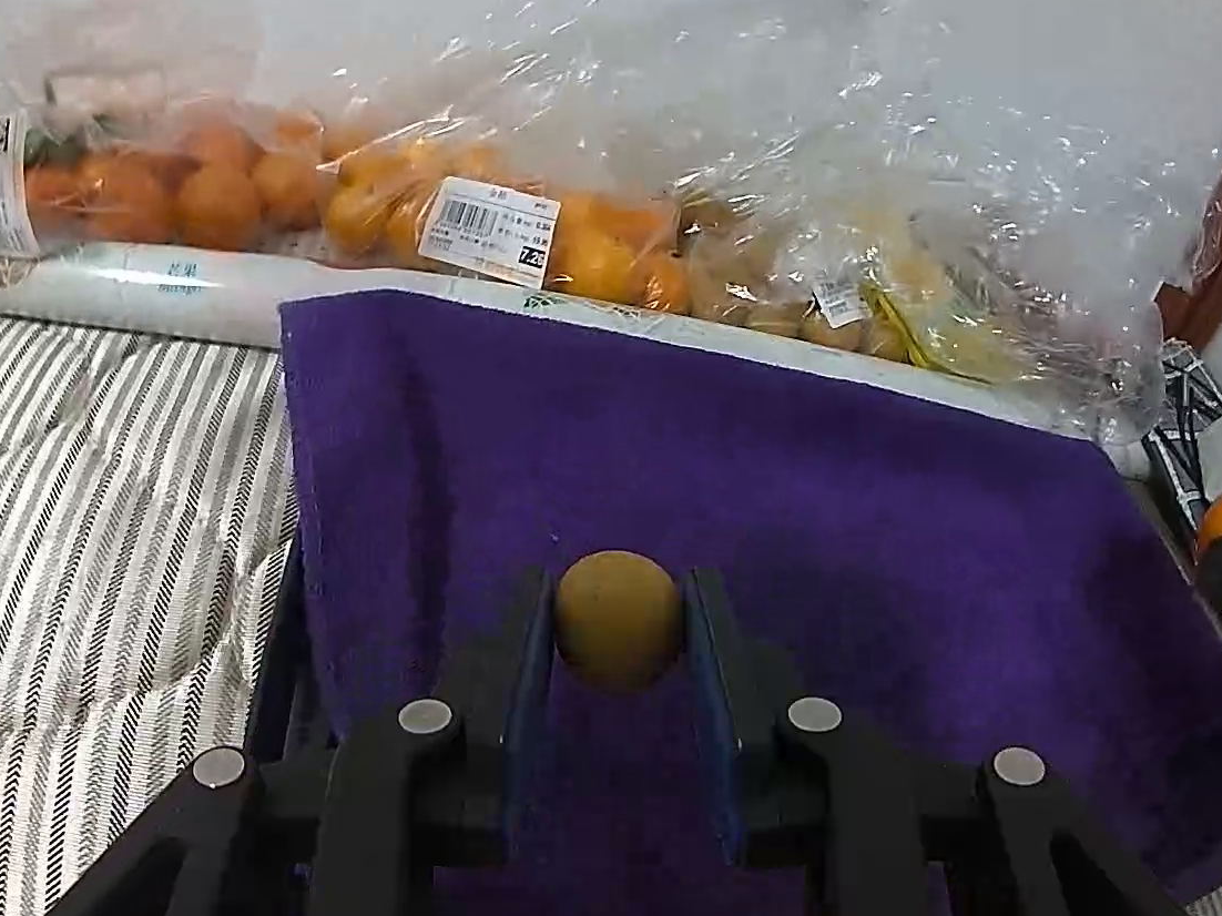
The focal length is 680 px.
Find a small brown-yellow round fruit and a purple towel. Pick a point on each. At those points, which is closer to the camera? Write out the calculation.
Small brown-yellow round fruit: at (617, 606), depth ≈ 10.8 cm
Purple towel: at (961, 576), depth ≈ 22.8 cm
Comparison: 10.8 < 22.8
Closer to the camera: small brown-yellow round fruit
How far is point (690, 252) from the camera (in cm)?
30.1
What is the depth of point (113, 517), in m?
0.157
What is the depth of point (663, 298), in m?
0.283
